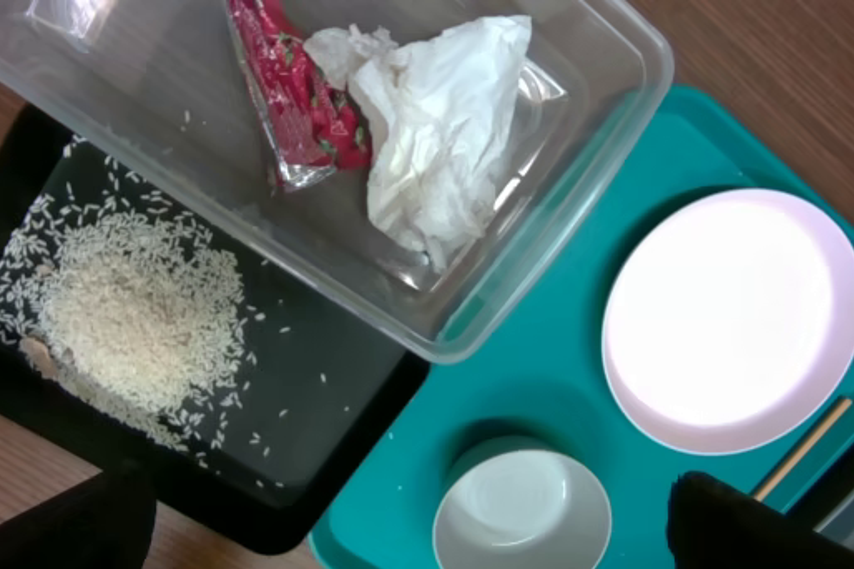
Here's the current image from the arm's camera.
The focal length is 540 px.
| fingertips to the bowl at (524,509) along approach axis | 22.5 cm |
| the bowl at (524,509) horizontal offset from tool tip | Right 8.3 cm |
| vertical aim offset for the bowl at (524,509), gripper frame | Down 24.7 cm |
